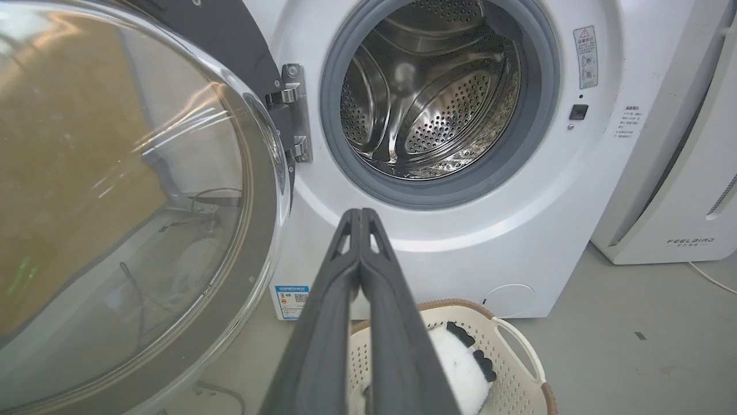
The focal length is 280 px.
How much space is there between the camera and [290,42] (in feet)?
1.170

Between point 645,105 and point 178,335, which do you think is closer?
point 178,335

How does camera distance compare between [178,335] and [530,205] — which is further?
[530,205]

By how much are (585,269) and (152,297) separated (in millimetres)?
983

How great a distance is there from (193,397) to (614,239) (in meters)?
1.106

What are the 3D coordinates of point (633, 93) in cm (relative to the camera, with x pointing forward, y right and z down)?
(36.0, 36.6, -14.7)

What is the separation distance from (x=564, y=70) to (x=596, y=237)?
0.692 metres

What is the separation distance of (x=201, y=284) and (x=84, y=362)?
113mm

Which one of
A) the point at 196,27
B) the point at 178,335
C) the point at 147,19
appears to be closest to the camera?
the point at 147,19

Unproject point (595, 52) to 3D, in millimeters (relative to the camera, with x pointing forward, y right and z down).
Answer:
(353, 306, -198)

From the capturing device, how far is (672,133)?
0.588m

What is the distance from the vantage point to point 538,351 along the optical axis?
57.9 centimetres

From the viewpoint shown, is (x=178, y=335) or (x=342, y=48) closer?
(x=178, y=335)

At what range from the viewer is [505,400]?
43.7cm

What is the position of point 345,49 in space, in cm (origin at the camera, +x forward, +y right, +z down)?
(35.9, -2.6, -19.7)

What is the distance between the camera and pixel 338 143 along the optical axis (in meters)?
0.426

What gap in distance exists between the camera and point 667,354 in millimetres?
553

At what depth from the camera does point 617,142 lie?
1.303ft

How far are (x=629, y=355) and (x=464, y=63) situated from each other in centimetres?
74.8

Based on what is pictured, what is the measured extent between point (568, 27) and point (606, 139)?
171 millimetres

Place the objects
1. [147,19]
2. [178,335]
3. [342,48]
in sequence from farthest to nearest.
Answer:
[342,48] → [178,335] → [147,19]

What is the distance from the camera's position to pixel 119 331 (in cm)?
25.7

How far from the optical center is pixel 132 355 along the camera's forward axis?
0.866ft
